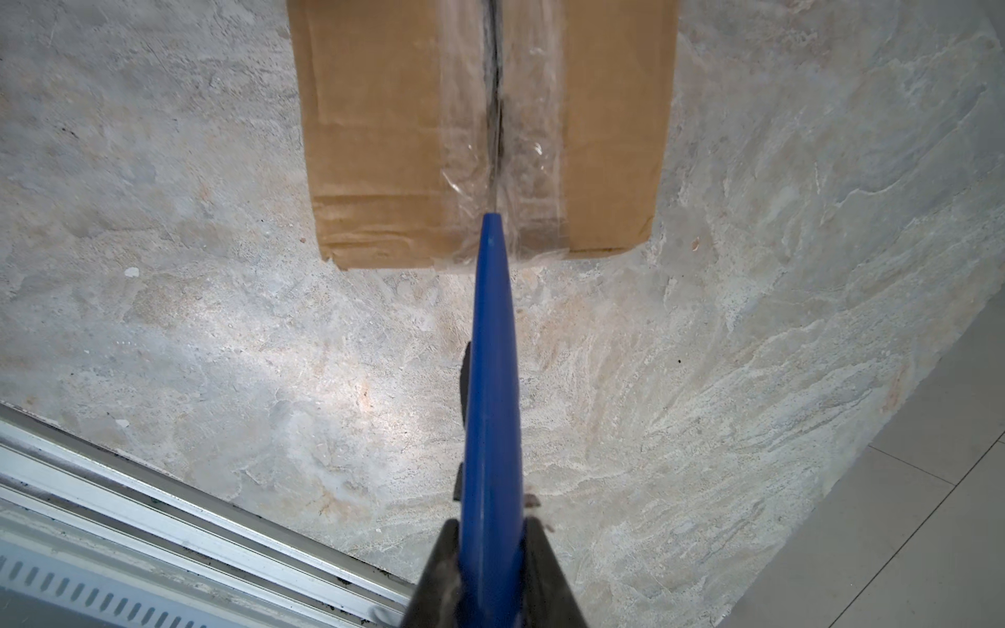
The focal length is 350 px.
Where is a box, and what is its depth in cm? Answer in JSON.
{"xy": [392, 59], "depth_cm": 11.1}
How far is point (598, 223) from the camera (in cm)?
13.4
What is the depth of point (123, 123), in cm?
22.9
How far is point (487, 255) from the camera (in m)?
0.10
